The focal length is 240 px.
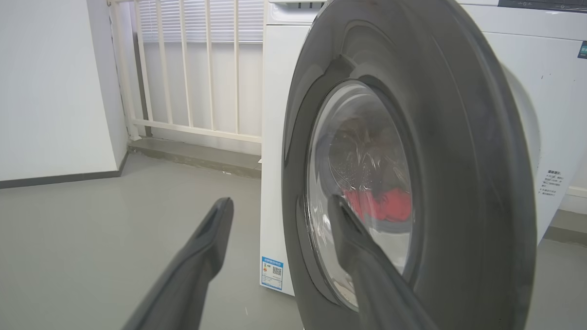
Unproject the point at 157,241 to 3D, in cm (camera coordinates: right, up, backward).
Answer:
(-53.2, -29.9, -89.7)

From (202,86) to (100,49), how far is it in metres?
0.565

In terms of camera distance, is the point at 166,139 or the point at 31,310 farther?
the point at 166,139

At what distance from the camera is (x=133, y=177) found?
1410 mm

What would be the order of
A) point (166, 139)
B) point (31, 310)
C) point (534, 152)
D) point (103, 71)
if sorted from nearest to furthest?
1. point (534, 152)
2. point (31, 310)
3. point (103, 71)
4. point (166, 139)

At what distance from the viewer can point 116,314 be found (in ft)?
1.948

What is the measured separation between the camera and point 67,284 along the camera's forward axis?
2.201 feet

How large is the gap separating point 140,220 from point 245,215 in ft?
1.511

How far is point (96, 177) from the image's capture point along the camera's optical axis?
1.385 metres

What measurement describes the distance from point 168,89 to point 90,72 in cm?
43.8

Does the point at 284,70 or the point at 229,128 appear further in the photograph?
the point at 229,128

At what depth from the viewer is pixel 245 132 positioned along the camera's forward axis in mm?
1566

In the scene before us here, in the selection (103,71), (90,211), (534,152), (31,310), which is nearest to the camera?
(534,152)

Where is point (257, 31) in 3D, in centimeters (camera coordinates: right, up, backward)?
(-19.6, 71.6, -130.5)

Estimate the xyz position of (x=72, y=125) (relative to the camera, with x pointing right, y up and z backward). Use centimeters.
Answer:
(-122.7, 22.2, -126.8)

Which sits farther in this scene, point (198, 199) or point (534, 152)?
point (198, 199)

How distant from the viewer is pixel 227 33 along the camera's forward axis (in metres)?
1.380

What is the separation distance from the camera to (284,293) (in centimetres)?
71.4

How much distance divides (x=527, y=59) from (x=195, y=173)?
152.4 cm

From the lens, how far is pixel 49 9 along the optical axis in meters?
1.077

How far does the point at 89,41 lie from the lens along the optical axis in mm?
1185

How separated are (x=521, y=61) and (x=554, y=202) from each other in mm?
257

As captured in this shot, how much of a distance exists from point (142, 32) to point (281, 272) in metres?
1.736
